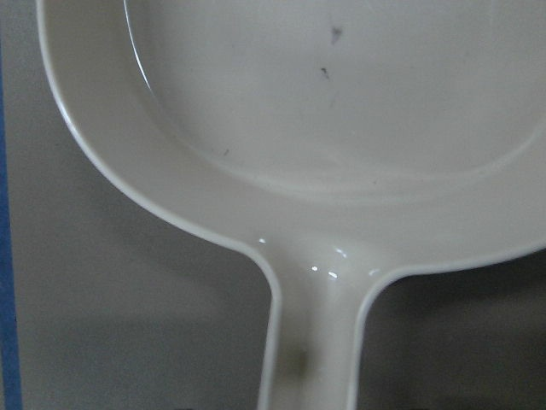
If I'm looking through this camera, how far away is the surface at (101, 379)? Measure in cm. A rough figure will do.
The surface at (101, 379) sits about 20 cm away.
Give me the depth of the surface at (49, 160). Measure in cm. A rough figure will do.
Close to 19 cm.
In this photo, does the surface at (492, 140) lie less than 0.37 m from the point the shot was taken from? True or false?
true
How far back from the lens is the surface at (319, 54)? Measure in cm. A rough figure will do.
It's 17 cm away.
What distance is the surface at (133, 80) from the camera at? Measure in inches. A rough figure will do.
It's about 7 in away.
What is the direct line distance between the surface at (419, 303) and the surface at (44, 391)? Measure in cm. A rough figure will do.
Straight line: 19 cm.
